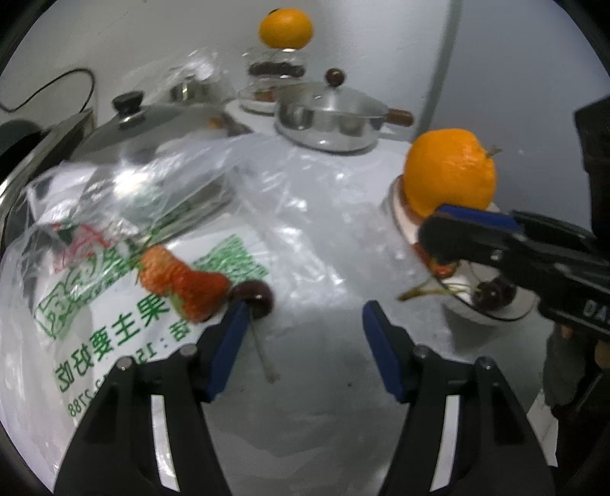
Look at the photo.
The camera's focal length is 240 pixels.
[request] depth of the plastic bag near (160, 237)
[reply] ~159 mm.
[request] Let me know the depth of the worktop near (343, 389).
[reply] ~117 mm.
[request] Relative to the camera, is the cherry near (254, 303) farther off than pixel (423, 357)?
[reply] Yes.
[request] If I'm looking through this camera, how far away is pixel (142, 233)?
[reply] ~146 mm.
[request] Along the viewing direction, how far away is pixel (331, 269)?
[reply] ~142 mm.
